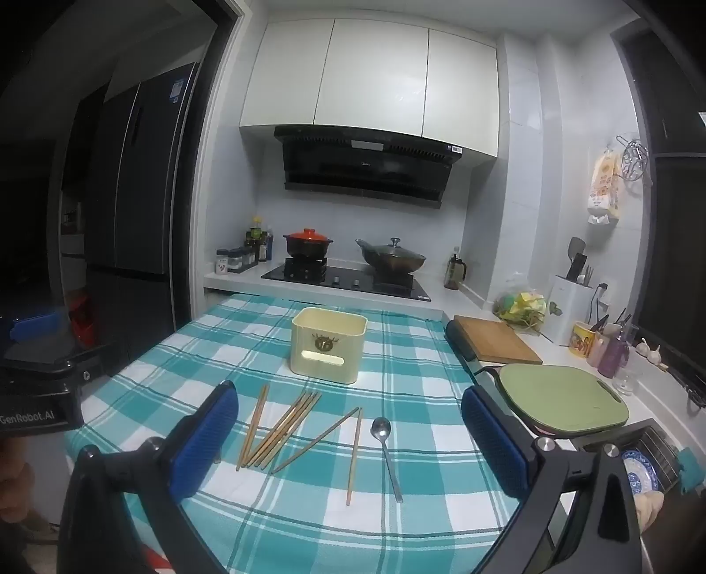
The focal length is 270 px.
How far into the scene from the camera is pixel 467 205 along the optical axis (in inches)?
55.95

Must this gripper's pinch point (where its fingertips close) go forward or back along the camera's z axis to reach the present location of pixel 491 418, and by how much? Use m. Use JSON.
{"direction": "back", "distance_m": 0.043}

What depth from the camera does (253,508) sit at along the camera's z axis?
267 mm

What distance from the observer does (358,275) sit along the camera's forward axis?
141.9 centimetres

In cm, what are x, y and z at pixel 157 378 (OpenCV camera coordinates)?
(-42.2, 16.0, 47.5)

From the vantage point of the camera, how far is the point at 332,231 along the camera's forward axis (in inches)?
60.59

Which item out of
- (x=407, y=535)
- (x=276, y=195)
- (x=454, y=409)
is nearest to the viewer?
(x=407, y=535)

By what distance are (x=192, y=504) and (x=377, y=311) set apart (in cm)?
89.9

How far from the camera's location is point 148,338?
3.678 ft

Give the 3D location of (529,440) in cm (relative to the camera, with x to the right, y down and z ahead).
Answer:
(6.1, 4.5, 6.8)

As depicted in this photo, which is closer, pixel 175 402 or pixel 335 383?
pixel 175 402

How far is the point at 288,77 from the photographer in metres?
0.943

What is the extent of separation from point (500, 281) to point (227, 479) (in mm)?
1187

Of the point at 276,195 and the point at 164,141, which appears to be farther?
the point at 276,195

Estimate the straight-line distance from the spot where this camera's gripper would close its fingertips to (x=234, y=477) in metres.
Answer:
0.324

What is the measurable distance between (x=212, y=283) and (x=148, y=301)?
0.392 meters

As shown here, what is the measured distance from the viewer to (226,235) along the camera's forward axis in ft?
3.961

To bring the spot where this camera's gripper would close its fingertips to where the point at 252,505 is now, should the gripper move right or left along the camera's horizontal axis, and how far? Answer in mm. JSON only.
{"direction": "left", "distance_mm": 129}

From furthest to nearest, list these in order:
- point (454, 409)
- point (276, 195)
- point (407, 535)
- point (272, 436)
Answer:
point (276, 195), point (454, 409), point (272, 436), point (407, 535)

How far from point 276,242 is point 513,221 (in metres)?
1.302

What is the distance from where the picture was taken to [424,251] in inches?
60.33

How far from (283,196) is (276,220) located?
0.150 metres

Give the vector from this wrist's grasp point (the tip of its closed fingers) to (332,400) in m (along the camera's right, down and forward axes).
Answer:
(-0.033, 0.158, 0.405)

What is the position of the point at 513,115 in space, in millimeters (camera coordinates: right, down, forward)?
(741, -856, 821)

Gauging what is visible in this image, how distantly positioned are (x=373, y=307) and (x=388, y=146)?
0.762m

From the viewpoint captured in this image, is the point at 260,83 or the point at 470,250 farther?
the point at 470,250

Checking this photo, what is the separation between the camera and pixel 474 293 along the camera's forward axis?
1.229 meters
